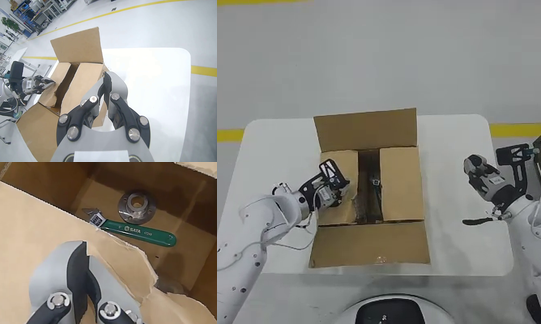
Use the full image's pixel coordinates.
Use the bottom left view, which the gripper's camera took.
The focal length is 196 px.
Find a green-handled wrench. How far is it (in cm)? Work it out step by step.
Location: (137, 230)
Edge pixels: (89, 216), (175, 243)
Apparent span = √((175 − 89)² + (243 − 216)²) = 90 px
True span ≈ 13.4 cm
Depth = focal length × true span / apparent span = 196 × 13.4 / 90 = 29.2 cm
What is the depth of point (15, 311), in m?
0.143
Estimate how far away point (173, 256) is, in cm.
28.0
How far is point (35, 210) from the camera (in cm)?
15.7
